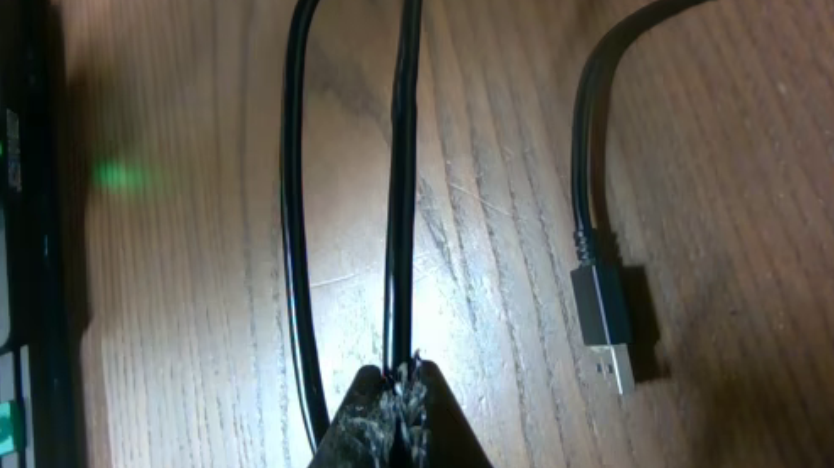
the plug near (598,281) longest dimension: 3.5 cm.
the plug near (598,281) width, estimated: 1.2 cm.
